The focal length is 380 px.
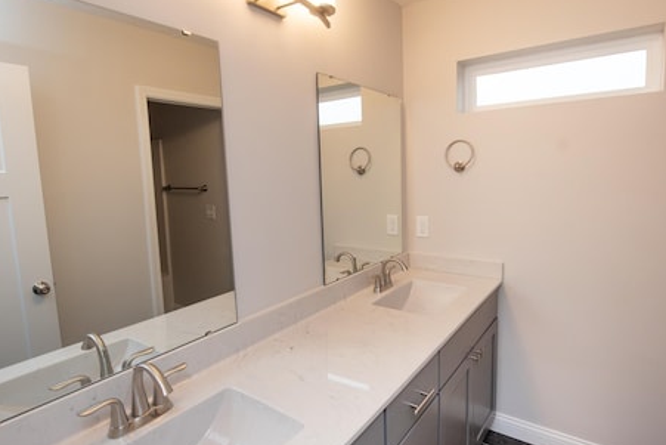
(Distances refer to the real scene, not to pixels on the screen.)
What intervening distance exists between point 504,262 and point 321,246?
1034 mm

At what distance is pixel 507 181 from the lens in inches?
76.8

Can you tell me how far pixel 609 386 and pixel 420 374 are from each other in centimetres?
125

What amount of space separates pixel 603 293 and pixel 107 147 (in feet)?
6.97

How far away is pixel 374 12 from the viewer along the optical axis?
197cm

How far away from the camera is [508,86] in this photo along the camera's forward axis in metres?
2.00

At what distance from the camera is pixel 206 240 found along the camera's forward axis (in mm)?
1287

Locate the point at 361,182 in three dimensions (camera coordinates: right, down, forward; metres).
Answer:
(0.15, -0.22, 2.01)

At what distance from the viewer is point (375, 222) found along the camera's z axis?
2.14 metres

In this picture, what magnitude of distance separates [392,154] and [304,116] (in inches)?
30.0

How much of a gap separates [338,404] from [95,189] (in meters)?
0.88

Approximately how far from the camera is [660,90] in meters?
1.54

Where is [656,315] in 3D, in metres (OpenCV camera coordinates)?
(1.48, 0.42, 1.66)

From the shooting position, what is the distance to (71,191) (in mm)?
1024

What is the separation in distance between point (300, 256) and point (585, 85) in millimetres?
1611

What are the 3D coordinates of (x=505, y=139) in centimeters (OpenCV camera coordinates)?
(91, -44, 193)

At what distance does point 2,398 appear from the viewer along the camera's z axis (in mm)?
892

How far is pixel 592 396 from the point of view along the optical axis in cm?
186

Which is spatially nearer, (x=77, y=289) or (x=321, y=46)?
(x=77, y=289)

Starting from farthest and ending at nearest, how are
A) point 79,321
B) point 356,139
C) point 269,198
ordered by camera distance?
point 356,139
point 269,198
point 79,321

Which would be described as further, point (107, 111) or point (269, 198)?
point (269, 198)

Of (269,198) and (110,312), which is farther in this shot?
(269,198)

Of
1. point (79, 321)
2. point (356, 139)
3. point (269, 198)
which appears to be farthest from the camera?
point (356, 139)
